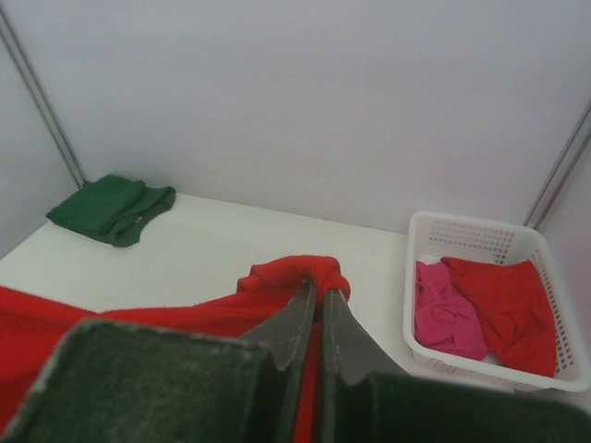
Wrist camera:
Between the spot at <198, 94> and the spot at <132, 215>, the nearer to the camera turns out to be the spot at <198, 94>.
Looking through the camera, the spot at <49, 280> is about 77.8cm away.
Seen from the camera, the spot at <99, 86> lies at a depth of 76.6cm.
